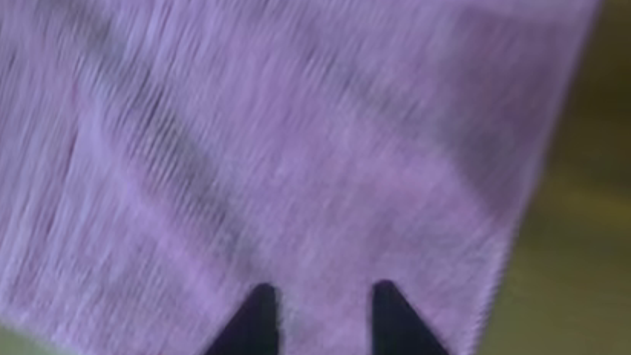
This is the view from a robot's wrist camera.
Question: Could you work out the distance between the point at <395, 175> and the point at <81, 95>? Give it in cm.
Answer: 13.1 cm

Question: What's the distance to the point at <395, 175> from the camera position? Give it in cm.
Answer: 17.7 cm

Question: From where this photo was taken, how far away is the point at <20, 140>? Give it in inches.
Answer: 8.2 in

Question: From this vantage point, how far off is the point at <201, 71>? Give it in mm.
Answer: 191 mm

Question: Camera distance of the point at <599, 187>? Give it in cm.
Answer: 16.4 cm

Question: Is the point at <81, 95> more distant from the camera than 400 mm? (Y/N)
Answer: N

